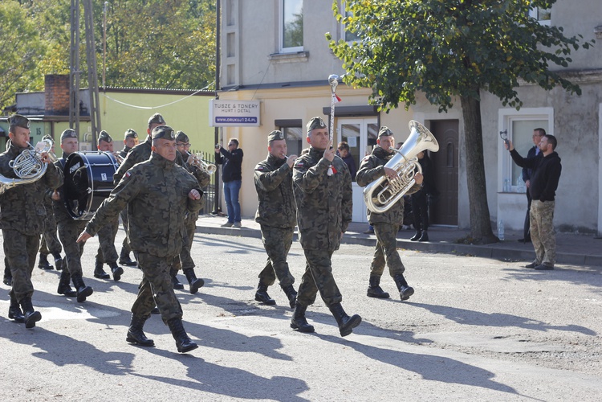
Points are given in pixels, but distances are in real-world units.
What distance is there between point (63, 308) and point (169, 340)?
2232mm

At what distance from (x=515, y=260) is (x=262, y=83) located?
413 inches

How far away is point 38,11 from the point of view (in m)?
56.9

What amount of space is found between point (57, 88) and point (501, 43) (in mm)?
23367

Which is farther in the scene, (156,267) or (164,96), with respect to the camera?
(164,96)

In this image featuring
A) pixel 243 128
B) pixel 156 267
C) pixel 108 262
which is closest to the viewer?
pixel 156 267

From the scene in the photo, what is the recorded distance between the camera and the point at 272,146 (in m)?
9.95

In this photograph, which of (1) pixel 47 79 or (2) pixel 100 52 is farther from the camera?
(2) pixel 100 52

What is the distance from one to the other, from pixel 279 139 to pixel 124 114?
25186 millimetres

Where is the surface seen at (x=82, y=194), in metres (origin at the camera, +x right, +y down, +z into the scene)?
(-2.63, -0.07, 11.49)

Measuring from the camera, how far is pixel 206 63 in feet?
168

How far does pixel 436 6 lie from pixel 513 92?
211 cm

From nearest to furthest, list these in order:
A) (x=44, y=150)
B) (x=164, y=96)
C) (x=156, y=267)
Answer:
(x=156, y=267) → (x=44, y=150) → (x=164, y=96)

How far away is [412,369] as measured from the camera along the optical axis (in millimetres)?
7461

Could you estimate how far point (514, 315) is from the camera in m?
9.90

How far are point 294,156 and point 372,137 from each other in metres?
12.6

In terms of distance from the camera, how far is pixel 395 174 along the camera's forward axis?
34.8 feet

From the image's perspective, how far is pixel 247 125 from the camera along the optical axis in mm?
23172

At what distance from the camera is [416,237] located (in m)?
17.4

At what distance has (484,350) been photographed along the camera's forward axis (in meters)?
8.34

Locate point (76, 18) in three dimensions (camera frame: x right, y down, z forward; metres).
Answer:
(-6.57, -5.35, 28.00)

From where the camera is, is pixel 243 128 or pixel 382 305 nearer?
pixel 382 305

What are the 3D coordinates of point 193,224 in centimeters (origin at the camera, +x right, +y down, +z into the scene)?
(-139, 30, 1227)
